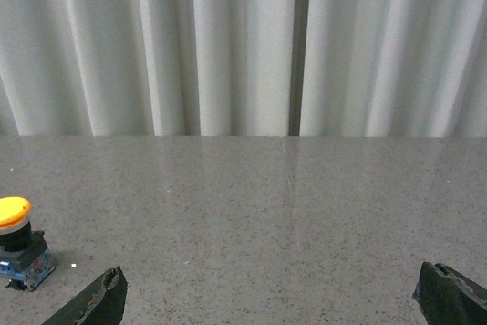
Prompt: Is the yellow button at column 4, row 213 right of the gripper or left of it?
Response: Left

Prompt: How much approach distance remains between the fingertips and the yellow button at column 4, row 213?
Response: 0.161 m

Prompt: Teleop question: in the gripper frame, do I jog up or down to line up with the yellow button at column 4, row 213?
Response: Down

